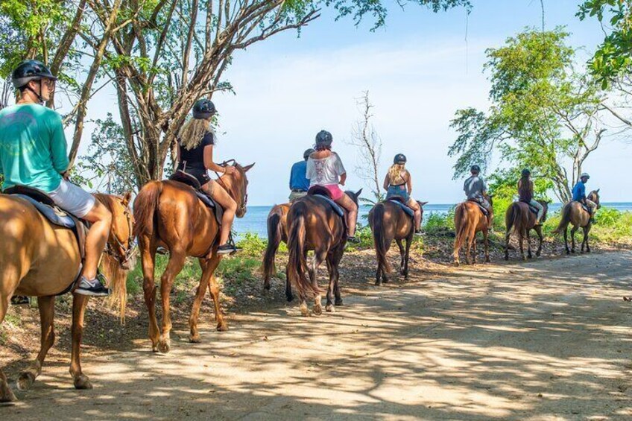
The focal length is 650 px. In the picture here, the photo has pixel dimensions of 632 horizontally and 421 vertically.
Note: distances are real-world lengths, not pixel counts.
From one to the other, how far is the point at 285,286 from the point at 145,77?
5.29 metres

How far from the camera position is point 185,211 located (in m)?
7.53

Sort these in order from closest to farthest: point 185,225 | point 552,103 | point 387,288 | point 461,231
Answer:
1. point 185,225
2. point 387,288
3. point 461,231
4. point 552,103

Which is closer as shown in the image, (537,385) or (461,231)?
(537,385)

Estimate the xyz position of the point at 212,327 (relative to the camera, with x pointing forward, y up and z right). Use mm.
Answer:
(9070, -1640, -1447)

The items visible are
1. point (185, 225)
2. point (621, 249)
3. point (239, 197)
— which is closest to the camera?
point (185, 225)

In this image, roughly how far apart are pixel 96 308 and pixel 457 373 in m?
5.31

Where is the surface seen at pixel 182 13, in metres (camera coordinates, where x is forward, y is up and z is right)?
(15.73, 4.78, -3.25)

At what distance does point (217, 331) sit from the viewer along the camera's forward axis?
28.5 ft

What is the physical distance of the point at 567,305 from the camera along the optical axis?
10711 millimetres

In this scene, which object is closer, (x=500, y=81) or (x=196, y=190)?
(x=196, y=190)

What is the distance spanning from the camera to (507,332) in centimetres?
842

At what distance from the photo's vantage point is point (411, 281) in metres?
14.5

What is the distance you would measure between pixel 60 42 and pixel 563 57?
2658 centimetres

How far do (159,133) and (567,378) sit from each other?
399 inches

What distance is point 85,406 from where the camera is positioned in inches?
207

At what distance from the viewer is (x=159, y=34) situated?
1506 centimetres

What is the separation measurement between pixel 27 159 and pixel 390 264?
38.7 feet

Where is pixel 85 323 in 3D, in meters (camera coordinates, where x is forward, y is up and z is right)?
(8.62, -1.50, -3.07)

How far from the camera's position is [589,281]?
14.1m

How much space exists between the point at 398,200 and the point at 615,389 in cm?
902

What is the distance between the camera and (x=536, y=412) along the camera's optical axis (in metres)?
5.09

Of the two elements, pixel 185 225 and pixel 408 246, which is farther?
pixel 408 246
